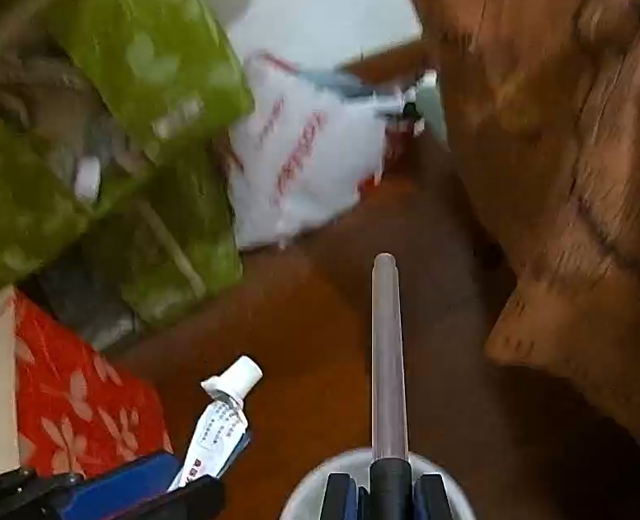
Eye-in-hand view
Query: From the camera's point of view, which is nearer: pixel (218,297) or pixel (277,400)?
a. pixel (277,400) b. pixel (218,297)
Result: a
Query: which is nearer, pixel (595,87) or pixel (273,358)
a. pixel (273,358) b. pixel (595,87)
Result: b
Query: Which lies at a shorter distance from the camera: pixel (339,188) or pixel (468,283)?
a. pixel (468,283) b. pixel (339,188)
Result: a
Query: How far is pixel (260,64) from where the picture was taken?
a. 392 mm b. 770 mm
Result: b
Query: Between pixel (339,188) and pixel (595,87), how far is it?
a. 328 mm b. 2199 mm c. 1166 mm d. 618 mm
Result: d
